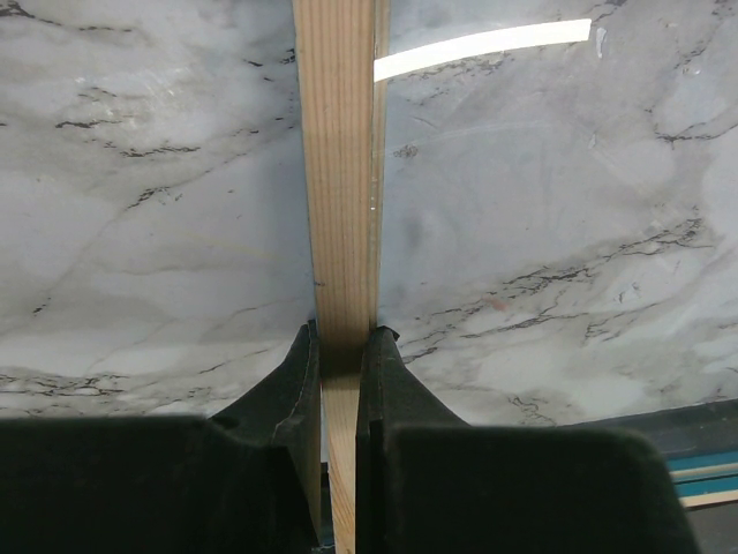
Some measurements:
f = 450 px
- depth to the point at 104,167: 10.6 cm
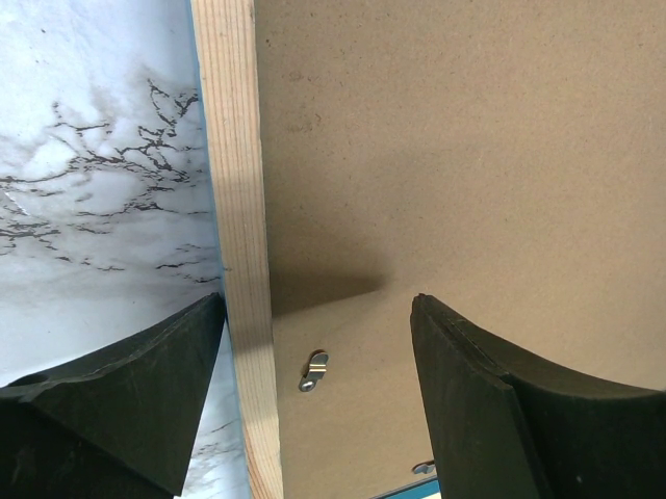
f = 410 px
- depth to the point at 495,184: 16.2 cm
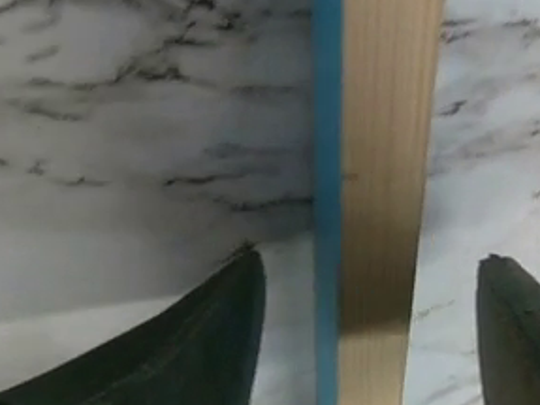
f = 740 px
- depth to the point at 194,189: 13.9 cm
